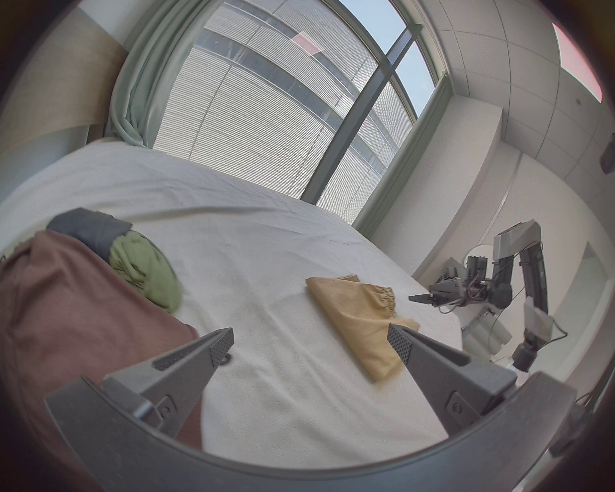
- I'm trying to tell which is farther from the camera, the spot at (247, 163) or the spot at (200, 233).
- the spot at (247, 163)
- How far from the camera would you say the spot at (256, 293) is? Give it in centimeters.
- around 28.5 cm
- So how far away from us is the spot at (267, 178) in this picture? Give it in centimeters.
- around 128.4 cm
